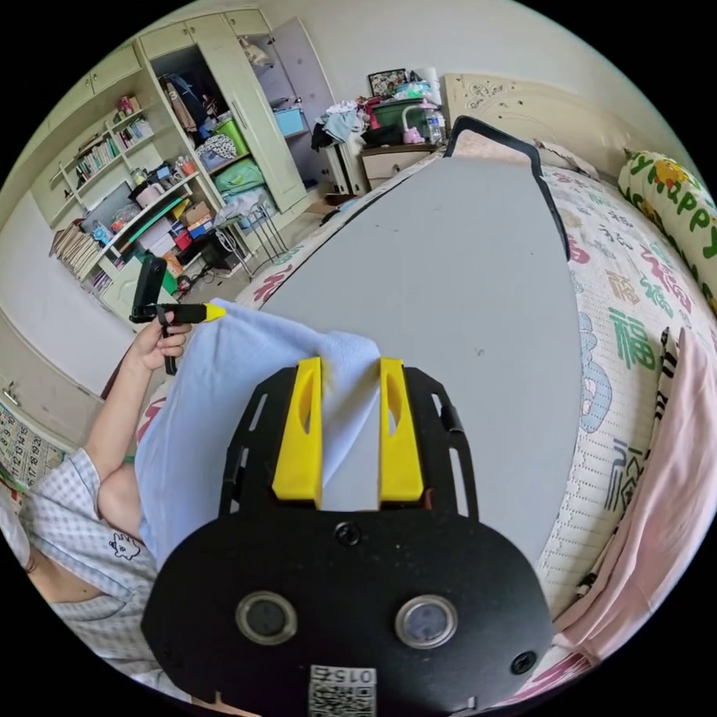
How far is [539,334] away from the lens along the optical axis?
0.569 feet

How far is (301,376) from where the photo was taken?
0.101m

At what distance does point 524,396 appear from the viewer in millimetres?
150

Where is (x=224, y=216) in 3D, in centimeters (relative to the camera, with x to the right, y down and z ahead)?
(-71.0, -77.0, 90.3)

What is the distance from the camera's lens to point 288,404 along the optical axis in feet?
0.282

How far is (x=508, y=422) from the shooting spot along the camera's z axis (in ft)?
0.470

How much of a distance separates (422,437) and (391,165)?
1.683 m

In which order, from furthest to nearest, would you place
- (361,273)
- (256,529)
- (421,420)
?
(361,273) → (421,420) → (256,529)

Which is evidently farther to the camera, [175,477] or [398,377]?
[175,477]

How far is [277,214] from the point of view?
67.35 inches

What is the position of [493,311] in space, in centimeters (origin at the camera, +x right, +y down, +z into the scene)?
(14.0, -4.9, 20.1)

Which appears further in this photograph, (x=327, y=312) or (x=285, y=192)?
(x=285, y=192)

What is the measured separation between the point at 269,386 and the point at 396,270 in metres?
0.241

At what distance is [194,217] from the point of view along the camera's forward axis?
1.205m

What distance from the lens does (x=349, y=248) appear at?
33.7cm

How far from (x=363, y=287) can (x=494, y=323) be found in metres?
0.161

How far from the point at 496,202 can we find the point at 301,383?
22.33 inches

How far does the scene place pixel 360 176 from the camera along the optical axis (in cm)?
134.0

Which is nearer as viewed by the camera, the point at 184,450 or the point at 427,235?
the point at 184,450

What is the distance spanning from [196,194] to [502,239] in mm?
2064

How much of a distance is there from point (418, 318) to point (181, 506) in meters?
0.323

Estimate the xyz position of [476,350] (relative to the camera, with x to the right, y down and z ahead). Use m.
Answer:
(0.106, -0.007, 0.181)

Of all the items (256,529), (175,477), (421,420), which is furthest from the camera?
(175,477)
